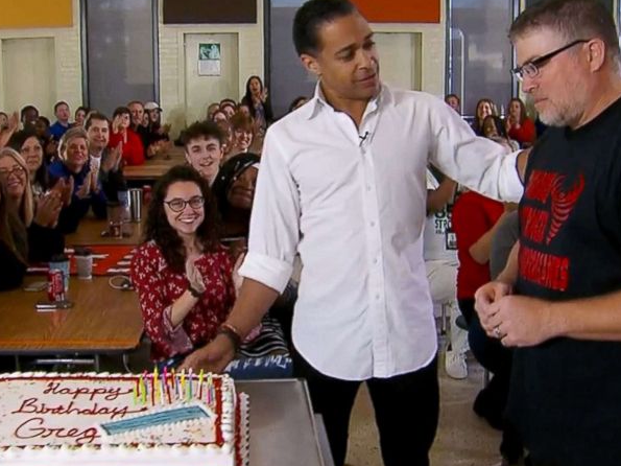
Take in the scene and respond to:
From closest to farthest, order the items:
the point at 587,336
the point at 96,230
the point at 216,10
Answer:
the point at 587,336 < the point at 96,230 < the point at 216,10

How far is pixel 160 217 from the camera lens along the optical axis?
3188 millimetres

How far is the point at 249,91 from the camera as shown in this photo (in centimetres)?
1228

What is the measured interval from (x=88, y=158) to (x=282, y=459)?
190 inches

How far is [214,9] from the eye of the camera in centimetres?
1270

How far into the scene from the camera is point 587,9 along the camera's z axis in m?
1.53

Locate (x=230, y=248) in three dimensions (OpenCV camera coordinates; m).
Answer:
(-0.34, 0.06, 3.69)

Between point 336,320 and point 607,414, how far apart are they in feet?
2.36

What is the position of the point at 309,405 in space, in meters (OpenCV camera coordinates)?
(0.00, 0.33, 1.67)

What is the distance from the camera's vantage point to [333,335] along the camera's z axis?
6.91 ft

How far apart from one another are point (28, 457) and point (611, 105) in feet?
3.72

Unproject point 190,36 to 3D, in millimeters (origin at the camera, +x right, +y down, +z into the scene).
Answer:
(-1775, -2908, 12815)

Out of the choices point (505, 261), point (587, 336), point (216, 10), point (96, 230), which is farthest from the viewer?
point (216, 10)

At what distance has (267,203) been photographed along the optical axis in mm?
2148

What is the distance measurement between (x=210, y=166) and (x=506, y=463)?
2.53 meters

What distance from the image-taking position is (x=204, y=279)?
3.12 metres

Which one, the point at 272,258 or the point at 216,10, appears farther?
the point at 216,10

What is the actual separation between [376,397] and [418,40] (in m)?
11.5

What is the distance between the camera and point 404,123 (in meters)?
2.08

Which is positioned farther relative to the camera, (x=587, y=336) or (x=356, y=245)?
(x=356, y=245)

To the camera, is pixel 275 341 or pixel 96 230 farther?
pixel 96 230

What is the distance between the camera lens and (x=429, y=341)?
212 centimetres

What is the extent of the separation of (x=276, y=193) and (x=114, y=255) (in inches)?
95.3
